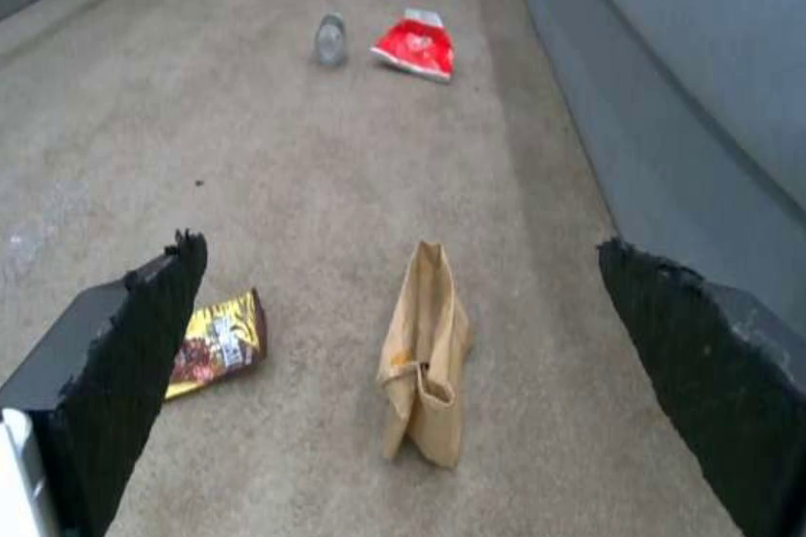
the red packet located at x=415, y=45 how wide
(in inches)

Roughly 5.5in.

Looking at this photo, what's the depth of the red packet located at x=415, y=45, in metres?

It's 0.931m away.

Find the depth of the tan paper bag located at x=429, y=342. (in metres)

I'd say 0.450m.

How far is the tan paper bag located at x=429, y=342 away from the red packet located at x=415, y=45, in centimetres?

approx 61.0cm

